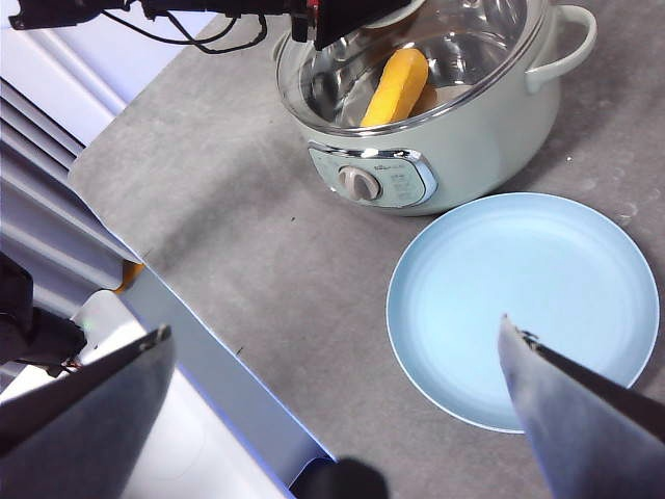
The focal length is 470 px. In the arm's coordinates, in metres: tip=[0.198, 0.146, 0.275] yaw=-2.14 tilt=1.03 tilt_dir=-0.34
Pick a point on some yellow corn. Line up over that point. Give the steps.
Yellow corn: at (394, 88)
Spot straight below the gripper: (464, 487)
Offset right in the image ≈ -0.007 m
Offset up in the image ≈ 0.339 m
Image right, in the arm's axes = (cos(yaw), sin(yaw)) = (cos(-2.14), sin(-2.14)) = (-0.539, -0.842)
Image up, in the arm's axes = (-sin(yaw), cos(yaw)) = (0.842, -0.539)
Move = offset right × image right + offset up × image up = -0.007 × (-0.539, -0.842) + 0.339 × (0.842, -0.539) = (0.289, -0.177) m
Goal = tip + move = (0.198, 0.146) + (0.289, -0.177) = (0.487, -0.031) m
Length of the move = √(0.289² + (-0.177)²) = 0.339 m
Lined up to begin with (within 0.02 m)? 0.339 ≥ 0.02, so no
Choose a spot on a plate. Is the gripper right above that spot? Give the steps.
Plate: at (521, 301)
Spot straight below the gripper: (464, 487)
Offset right in the image ≈ 0.067 m
Offset up in the image ≈ 0.132 m
Image right, in the arm's axes = (cos(yaw), sin(yaw)) = (cos(-2.14), sin(-2.14)) = (-0.539, -0.842)
Image up, in the arm's axes = (-sin(yaw), cos(yaw)) = (0.842, -0.539)
Move = offset right × image right + offset up × image up = 0.067 × (-0.539, -0.842) + 0.132 × (0.842, -0.539) = (0.075, -0.128) m
Goal = tip + move = (0.198, 0.146) + (0.075, -0.128) = (0.273, 0.018) m
Length of the move = √(0.075² + (-0.128)²) = 0.148 m
Lined up (within 0.02 m)? 0.148 ≥ 0.02, so no
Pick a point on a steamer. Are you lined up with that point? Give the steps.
Steamer: at (457, 135)
Spot straight below the gripper: (464, 487)
Offset right in the image ≈ 0.043 m
Offset up in the image ≈ 0.227 m
Image right, in the arm's axes = (cos(yaw), sin(yaw)) = (cos(-2.14), sin(-2.14)) = (-0.539, -0.842)
Image up, in the arm's axes = (-sin(yaw), cos(yaw)) = (0.842, -0.539)
Move = offset right × image right + offset up × image up = 0.043 × (-0.539, -0.842) + 0.227 × (0.842, -0.539) = (0.168, -0.159) m
Goal = tip + move = (0.198, 0.146) + (0.168, -0.159) = (0.366, -0.013) m
Length of the move = √(0.168² + (-0.159)²) = 0.231 m
Lined up (within 0.02 m)? 0.231 ≥ 0.02, so no
